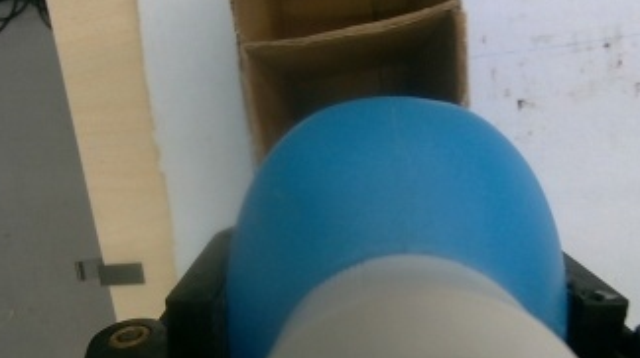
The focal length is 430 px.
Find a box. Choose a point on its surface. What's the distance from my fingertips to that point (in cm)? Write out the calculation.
Where the fingertips would meet: pixel (369, 253), depth ≈ 11.4 cm
Box: pixel (339, 44), depth ≈ 20.6 cm
Forward = object depth − fingertip depth = 20.6 − 11.4 = 9.2 cm
Right of the fingertips ≈ -0.7 cm
Down from the fingertips ≈ -9.5 cm
Total distance = √(forward² + right² + down²) = √(9.2² + (-0.7)² + (-9.5)²) = 13.2 cm
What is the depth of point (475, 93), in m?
0.341
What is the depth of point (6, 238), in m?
1.120
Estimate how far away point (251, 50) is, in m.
0.188
